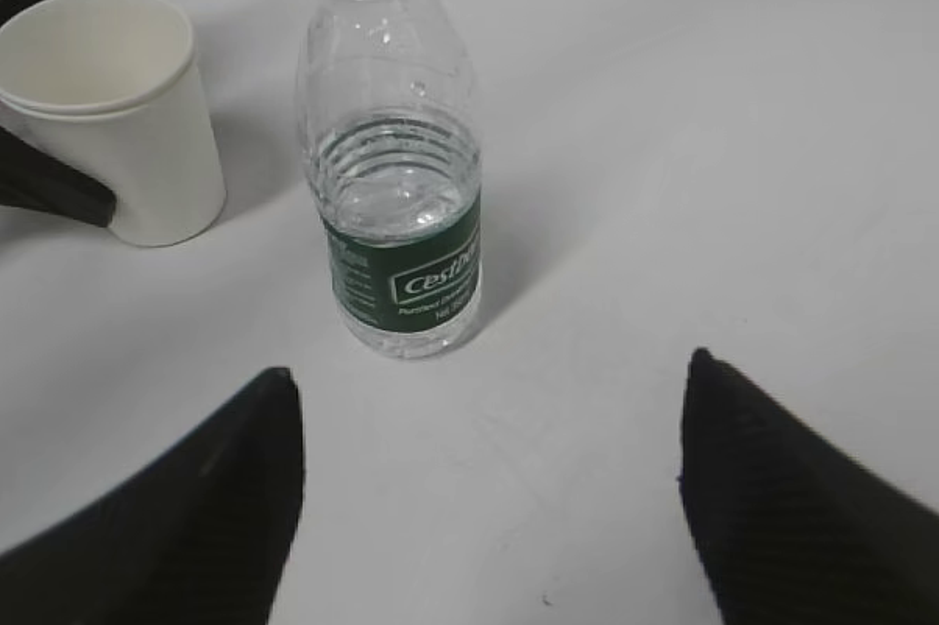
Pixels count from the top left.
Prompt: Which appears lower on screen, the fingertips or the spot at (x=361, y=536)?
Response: the spot at (x=361, y=536)

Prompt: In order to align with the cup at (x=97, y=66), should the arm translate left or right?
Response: left

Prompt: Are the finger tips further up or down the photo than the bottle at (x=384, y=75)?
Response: down

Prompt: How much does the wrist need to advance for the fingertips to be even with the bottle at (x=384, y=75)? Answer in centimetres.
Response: 11.6 cm

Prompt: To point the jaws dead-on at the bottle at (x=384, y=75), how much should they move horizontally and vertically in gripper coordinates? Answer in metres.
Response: left by 0.028 m and up by 0.029 m

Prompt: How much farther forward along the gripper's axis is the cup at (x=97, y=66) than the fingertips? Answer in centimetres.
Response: 21.6 cm

